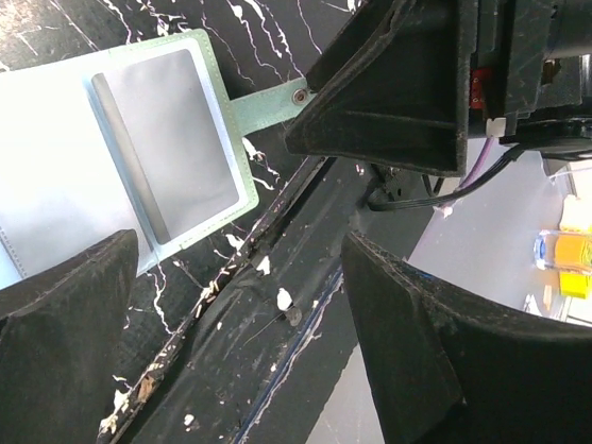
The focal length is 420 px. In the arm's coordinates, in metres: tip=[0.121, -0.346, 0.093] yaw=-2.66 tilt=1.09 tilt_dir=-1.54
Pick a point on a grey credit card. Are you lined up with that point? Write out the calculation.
Grey credit card: at (153, 103)
Where the gripper would land if lowered vertically: (151, 234)
Error right in the picture: about -0.002 m
Error up in the picture: about 0.063 m
Picture right, in the arm's axes = (cos(yaw), sin(yaw)) = (cos(-2.66), sin(-2.66)) = (-0.886, -0.463)
Picture up, in the arm's axes = (-sin(yaw), cos(yaw)) = (0.463, -0.886)
Move = error right * picture right + error up * picture up = -0.002 * (-0.886, -0.463) + 0.063 * (0.463, -0.886) = (0.031, -0.055) m
New position = tip + move = (0.121, -0.346) + (0.031, -0.055) = (0.152, -0.401) m
Distance to move = sqrt(0.031^2 + (-0.055)^2) = 0.063 m
Lined up (within 0.02 m)? 0.063 >= 0.02, so no
